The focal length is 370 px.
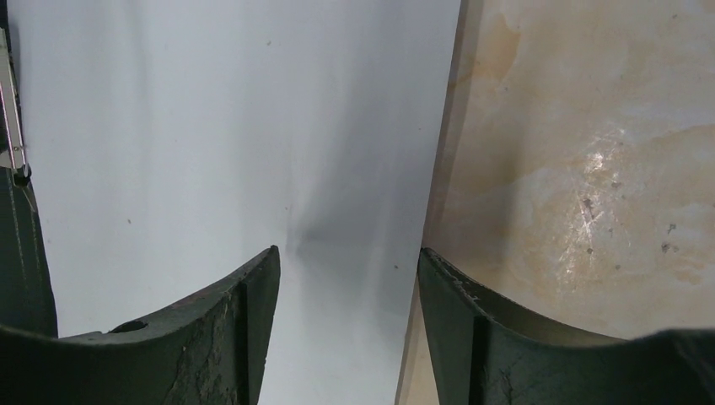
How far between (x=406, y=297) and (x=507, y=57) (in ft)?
0.332

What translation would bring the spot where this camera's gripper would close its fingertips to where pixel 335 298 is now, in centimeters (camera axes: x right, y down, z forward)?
(-0.7, 2.3, 2.1)

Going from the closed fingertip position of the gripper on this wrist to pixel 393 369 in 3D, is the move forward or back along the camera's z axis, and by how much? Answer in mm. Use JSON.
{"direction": "forward", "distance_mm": 20}

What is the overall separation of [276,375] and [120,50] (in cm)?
18.2

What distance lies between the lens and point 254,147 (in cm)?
16.5

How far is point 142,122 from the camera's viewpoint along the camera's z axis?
18.2 cm

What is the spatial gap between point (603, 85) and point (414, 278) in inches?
3.82

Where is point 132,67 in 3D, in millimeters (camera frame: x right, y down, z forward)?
(-110, -67, 176)

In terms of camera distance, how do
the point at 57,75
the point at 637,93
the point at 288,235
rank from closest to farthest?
the point at 637,93 < the point at 288,235 < the point at 57,75

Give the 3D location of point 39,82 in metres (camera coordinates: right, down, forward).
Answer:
(-0.176, -0.068, 0.199)

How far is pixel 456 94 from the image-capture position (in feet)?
0.434

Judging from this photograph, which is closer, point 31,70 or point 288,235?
point 288,235

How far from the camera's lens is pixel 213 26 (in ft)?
0.514

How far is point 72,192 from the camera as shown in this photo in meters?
0.211

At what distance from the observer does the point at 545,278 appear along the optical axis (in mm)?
138

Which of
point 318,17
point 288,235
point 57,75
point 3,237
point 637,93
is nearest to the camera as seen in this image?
point 637,93

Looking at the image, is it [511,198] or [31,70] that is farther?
[31,70]

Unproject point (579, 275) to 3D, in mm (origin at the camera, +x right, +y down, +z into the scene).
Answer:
(82, 26, 133)

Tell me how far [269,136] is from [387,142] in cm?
5.3

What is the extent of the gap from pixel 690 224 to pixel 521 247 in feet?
0.171

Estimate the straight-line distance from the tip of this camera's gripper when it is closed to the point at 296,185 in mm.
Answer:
40

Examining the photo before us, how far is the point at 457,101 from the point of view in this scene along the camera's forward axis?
133 millimetres

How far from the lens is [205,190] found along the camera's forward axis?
179 mm

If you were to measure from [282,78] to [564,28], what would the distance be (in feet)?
0.344

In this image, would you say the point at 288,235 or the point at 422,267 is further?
the point at 288,235

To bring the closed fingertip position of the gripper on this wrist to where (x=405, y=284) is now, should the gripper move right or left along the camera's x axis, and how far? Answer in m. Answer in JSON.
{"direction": "right", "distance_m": 0.024}

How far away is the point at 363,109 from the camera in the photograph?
0.145m
